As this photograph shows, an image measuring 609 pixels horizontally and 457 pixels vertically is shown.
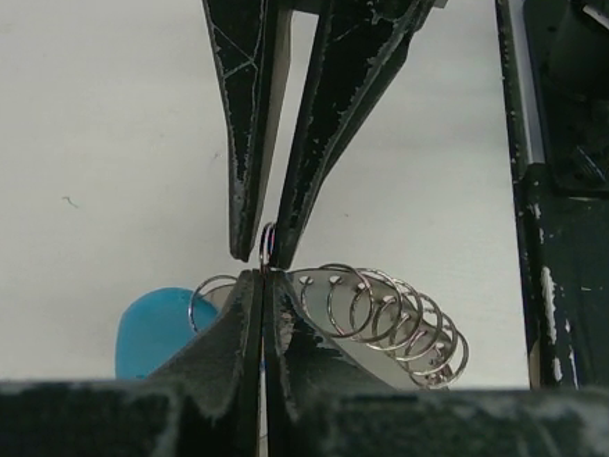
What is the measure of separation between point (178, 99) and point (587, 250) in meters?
0.31

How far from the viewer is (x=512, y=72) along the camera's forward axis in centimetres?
41.5

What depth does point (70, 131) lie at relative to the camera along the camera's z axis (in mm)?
420

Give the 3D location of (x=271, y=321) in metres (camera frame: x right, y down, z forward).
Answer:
(-0.007, 0.018, 0.106)

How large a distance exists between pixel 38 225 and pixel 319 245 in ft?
0.66

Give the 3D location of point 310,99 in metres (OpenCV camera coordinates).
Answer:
(0.001, -0.029, 0.121)

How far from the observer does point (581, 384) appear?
29.5 cm

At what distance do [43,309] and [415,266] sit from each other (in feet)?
0.78

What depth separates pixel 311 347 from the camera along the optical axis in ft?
0.30

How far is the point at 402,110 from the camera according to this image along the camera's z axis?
0.40 metres

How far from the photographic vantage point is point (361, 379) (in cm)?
7.9

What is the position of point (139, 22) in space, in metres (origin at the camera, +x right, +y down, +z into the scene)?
(-0.152, -0.189, 0.483)

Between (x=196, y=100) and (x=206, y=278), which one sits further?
(x=196, y=100)

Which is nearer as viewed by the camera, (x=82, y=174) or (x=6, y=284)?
(x=6, y=284)

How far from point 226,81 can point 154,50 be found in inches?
14.91

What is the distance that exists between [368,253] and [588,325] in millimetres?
129

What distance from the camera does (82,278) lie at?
1.149ft

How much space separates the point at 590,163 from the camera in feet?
1.16

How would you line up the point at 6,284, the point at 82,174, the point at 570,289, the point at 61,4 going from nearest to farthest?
the point at 570,289, the point at 6,284, the point at 82,174, the point at 61,4

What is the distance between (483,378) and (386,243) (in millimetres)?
97

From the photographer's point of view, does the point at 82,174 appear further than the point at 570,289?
Yes

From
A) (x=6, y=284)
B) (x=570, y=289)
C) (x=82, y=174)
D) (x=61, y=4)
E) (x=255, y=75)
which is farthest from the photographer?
(x=61, y=4)

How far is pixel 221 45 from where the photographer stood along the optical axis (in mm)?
116
